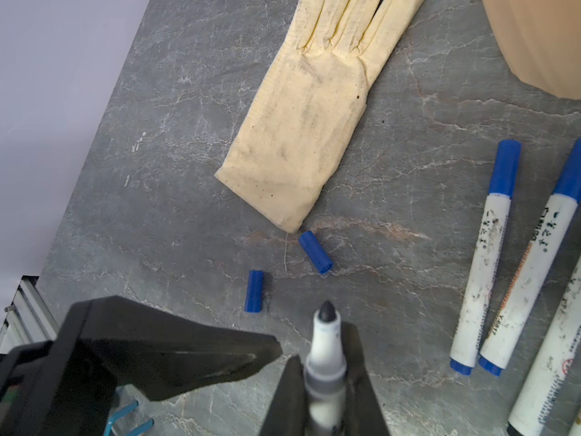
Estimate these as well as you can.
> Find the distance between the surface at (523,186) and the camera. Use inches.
7.2 inches.
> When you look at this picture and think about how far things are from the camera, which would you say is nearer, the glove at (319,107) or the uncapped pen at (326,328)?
The uncapped pen.
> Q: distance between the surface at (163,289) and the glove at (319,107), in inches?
10.3 inches.
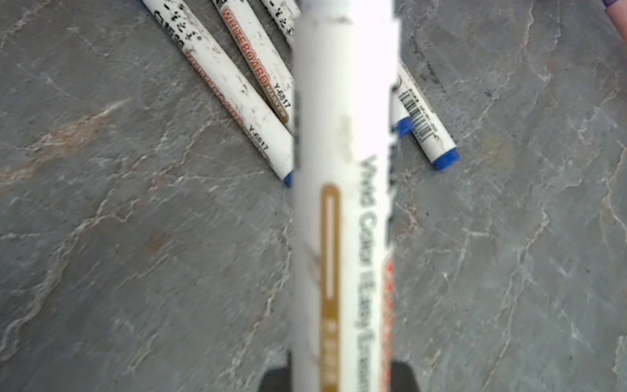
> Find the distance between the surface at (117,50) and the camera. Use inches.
8.8 inches.
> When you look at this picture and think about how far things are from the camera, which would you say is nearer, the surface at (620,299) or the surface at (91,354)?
The surface at (91,354).
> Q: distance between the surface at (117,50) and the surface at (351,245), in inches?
7.5 inches.
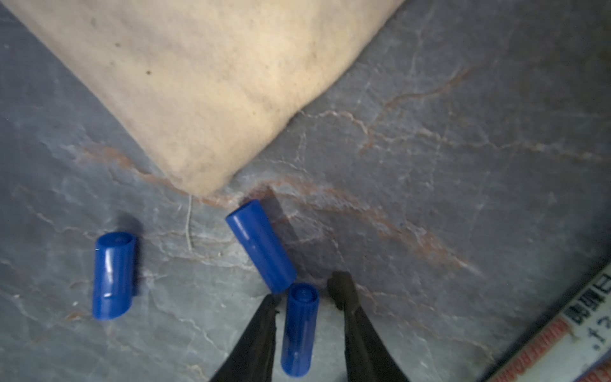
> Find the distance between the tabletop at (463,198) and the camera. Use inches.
3.2 inches.
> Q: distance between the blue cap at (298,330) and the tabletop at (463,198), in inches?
3.2 inches.
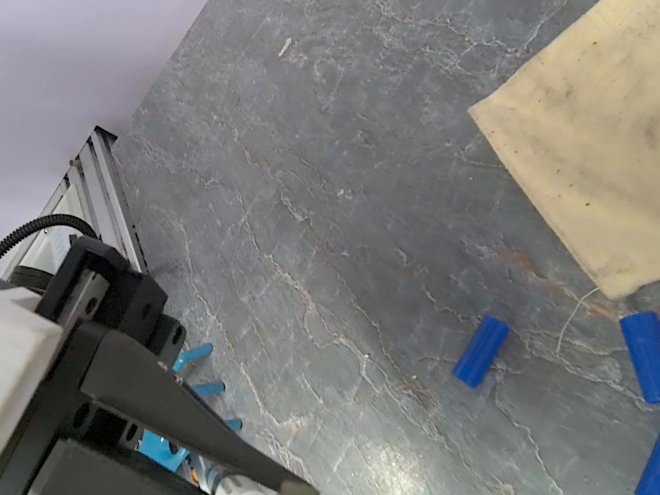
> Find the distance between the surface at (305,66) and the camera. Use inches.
17.2 inches.
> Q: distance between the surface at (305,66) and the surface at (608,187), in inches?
10.0 inches.
